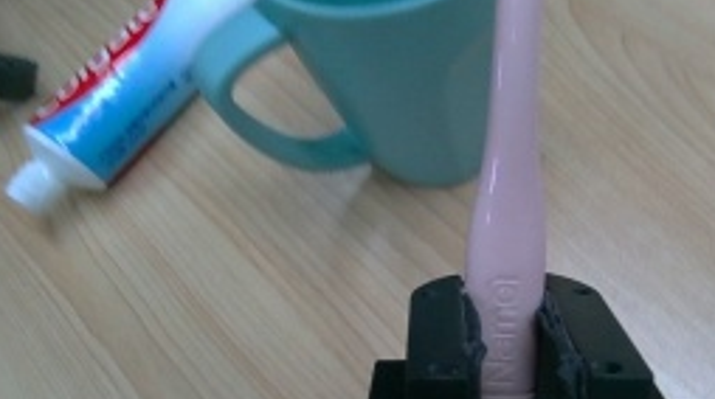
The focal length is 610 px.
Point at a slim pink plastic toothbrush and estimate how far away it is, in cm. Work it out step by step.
Location: (508, 231)
Endpoints: (468, 291), (541, 292)
Apparent size = √((541 − 468)² + (292 − 291)²) = 73 px
Physical size ≈ 1.1 cm
Distance = focal length × physical size / apparent size = 610 × 1.1 / 73 = 9.2 cm
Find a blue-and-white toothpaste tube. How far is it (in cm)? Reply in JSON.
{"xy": [125, 94], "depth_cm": 25.5}
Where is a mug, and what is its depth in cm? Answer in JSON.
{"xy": [384, 18], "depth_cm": 15.1}
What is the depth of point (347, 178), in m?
0.26
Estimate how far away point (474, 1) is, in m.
0.15
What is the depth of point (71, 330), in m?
0.25
